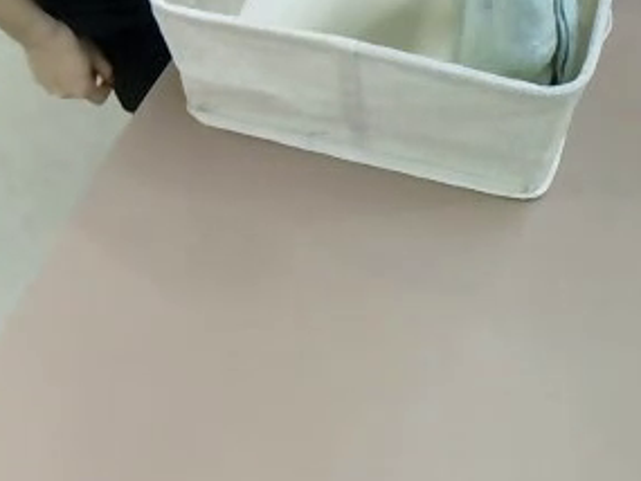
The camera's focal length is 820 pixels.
Depth estimate for the spot at (621, 345), please.
Answer:
In camera coordinates, the spot at (621, 345) has a depth of 53.0 cm.
Camera distance of the spot at (430, 43)?
Answer:
From where the picture was taken, the spot at (430, 43) is about 62.1 cm away.
How far away does the spot at (39, 158) sit from the point where this was shot?
Answer:
Seen from the camera, the spot at (39, 158) lies at a depth of 162.8 cm.
Checking: how far is the table at (498, 392) from my camera right now?
Answer:
In camera coordinates, the table at (498, 392) has a depth of 52.5 cm.
How far does the camera sit from the spot at (273, 446)?
Answer:
In this image, the depth of the spot at (273, 446) is roughly 52.4 cm.
